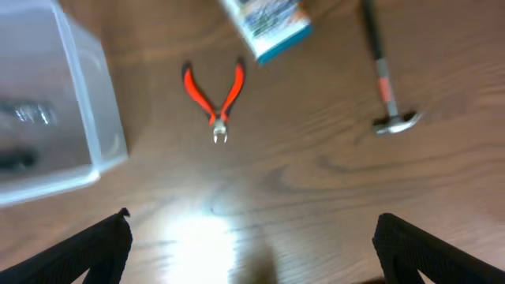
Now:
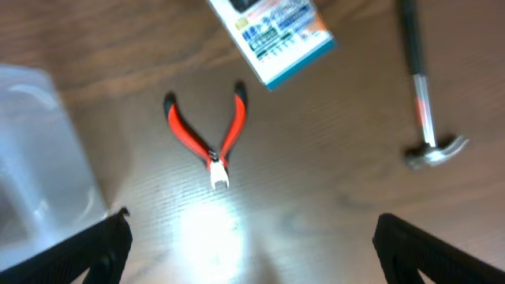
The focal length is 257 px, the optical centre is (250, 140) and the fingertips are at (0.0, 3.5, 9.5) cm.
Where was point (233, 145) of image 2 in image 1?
[232, 104]
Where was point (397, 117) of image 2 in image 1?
[365, 94]
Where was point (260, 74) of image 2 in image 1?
[255, 48]
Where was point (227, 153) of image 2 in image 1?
[227, 109]
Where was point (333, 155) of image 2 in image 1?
[314, 120]
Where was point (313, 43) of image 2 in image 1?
[296, 28]
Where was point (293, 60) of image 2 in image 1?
[280, 39]
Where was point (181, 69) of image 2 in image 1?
[197, 45]
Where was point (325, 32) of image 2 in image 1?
[304, 19]
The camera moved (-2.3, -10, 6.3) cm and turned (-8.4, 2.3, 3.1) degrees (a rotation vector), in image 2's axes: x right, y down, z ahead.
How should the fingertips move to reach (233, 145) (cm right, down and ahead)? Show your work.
In image 1: (232, 104)
Lens distortion: small
Without the rotation = (232, 104) rotated by (8.4, -2.3, -3.1) degrees = (218, 66)
Parallax in y = 66 - 145 = -79 px
Pixels from centre = 66 - 140 = -74 px
Depth = (focal length · move down - pixels from centre · move ahead) / parallax = (257 · (-10) - (-74) · 6.3) / (-79) = (-2570 - (-466.2)) / (-79) = -2103.8 / (-79) = 26.6 cm
Right of the camera = (x - centre x) · depth / focal length = (233 - 250) · 26.6 / 257 = -1.8 cm
Down from the camera = (y - centre y) · depth / focal length = (145 - 140) · 26.6 / 257 = 0.5 cm
From the fingertips = (right, down, depth) - fingertips = (-1.8, 0.5, 26.6) - (0.0, 3.5, 9.5) = (-1.8, -3.0, 17.1) cm
If I closed now, would that point be between the fingertips? no
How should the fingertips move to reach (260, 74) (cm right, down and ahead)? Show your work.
In image 1: (255, 48)
Lens distortion: small
Without the rotation = (255, 48) rotated by (8.4, -2.3, -3.1) degrees = (238, 3)
Parallax in y = 3 - 74 = -71 px
Pixels from centre = 3 - 140 = -137 px
Depth = (focal length · move down - pixels from centre · move ahead) / parallax = (257 · (-10) - (-137) · 6.3) / (-71) = (-2570 - (-863.1)) / (-71) = -1706.9 / (-71) = 24.0 cm
Right of the camera = (x - centre x) · depth / focal length = (260 - 250) · 24.0 / 257 = 0.9 cm
Down from the camera = (y - centre y) · depth / focal length = (74 - 140) · 24.0 / 257 = -6.2 cm
From the fingertips = (right, down, depth) - fingertips = (0.9, -6.2, 24.0) - (0.0, 3.5, 9.5) = (0.9, -9.7, 14.5) cm
If I closed now, would that point be between the fingertips? no
